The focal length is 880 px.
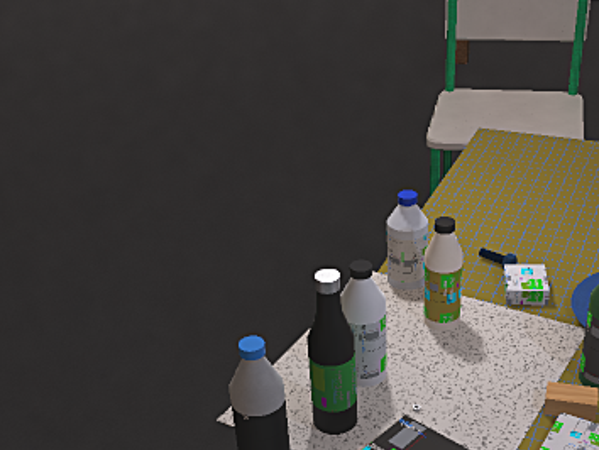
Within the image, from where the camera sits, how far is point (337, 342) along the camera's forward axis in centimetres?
107.6

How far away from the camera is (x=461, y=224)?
1619mm

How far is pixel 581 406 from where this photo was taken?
44.42 inches

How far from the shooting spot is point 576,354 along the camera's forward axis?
4.138 feet

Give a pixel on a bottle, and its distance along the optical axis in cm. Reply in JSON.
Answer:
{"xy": [366, 323], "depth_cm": 117.4}

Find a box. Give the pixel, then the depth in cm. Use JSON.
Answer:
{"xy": [525, 285], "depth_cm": 137.8}

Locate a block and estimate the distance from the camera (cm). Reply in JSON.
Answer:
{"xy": [571, 400], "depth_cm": 113.2}

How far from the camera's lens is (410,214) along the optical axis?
1385 millimetres

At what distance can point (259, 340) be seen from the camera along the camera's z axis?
1000 mm

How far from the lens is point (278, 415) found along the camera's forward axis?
1.021 m

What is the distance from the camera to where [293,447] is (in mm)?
1128
